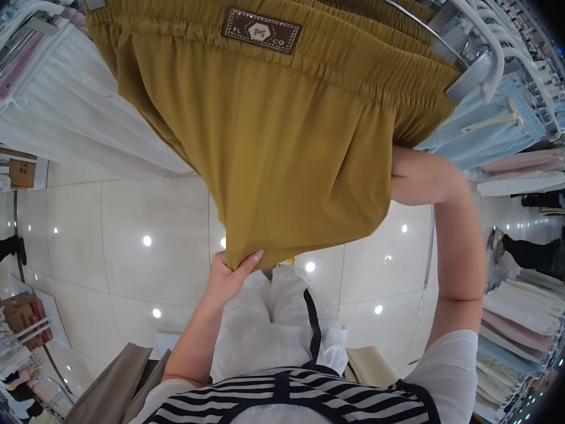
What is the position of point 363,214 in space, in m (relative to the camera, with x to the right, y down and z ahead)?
(0.086, 0.002, 0.221)

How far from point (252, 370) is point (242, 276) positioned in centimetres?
23.5

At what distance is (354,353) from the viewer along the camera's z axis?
0.823 metres

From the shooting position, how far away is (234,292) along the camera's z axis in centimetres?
31.0

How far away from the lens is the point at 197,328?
0.297 meters

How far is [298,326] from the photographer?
505mm

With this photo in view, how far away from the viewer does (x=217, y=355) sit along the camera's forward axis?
441 millimetres

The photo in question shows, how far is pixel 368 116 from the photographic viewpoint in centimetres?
14.0

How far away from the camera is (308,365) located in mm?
372

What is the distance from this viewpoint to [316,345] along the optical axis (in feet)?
1.437

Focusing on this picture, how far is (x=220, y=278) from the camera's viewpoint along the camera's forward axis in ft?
1.006

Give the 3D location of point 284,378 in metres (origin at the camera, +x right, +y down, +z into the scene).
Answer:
(0.009, 0.233, 0.240)

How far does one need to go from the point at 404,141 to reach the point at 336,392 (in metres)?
0.303

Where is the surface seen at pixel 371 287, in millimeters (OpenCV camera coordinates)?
(588, 488, 1279)

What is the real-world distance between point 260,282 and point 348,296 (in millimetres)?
655

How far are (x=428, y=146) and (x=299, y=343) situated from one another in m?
0.588
